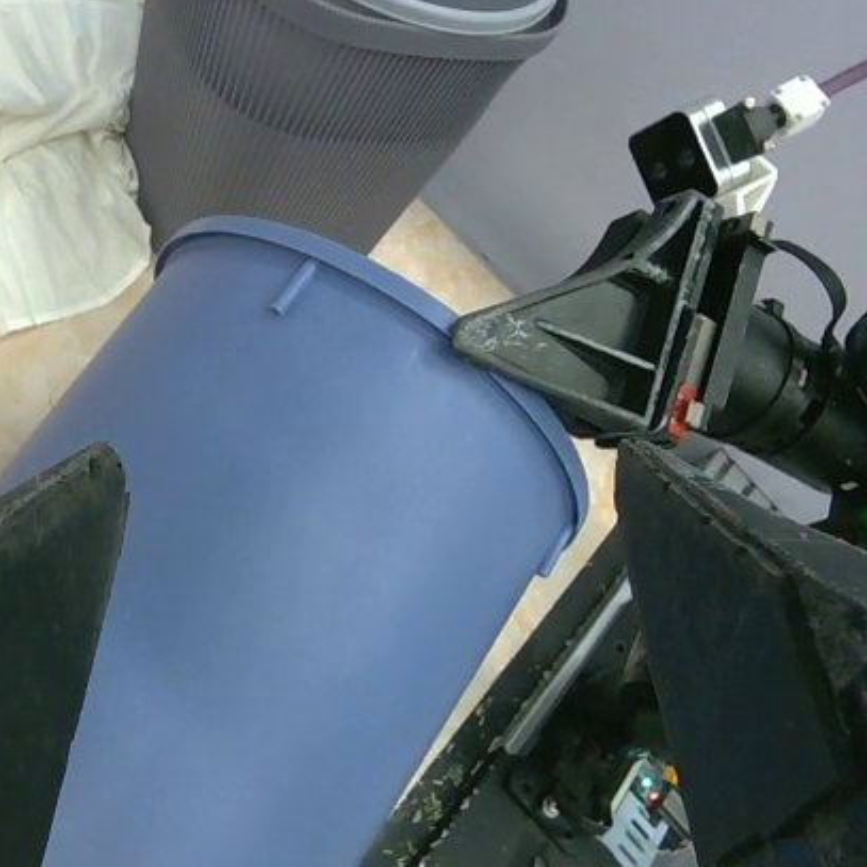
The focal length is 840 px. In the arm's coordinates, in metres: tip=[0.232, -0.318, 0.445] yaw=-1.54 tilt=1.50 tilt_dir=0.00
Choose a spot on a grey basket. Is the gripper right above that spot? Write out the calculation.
Grey basket: pixel (301, 109)
Where the gripper would land: (103, 793)
Error right in the picture ≈ 0.025 m
Error up in the picture ≈ 0.339 m
Picture right, in the arm's axes = (cos(yaw), sin(yaw)) = (cos(-1.54), sin(-1.54)) = (0.031, -1.000)
Picture up, in the arm's axes = (-sin(yaw), cos(yaw)) = (1.000, 0.031)
Move = error right · picture right + error up · picture up = 0.025 · (0.031, -1.000) + 0.339 · (1.000, 0.031) = (0.340, -0.014) m
New position = tip + move = (0.232, -0.318) + (0.340, -0.014) = (0.572, -0.332) m
Length of the move = √(0.340² + (-0.014)²) = 0.340 m
Lined up (within 0.02 m)? 0.340 ≥ 0.02, so no
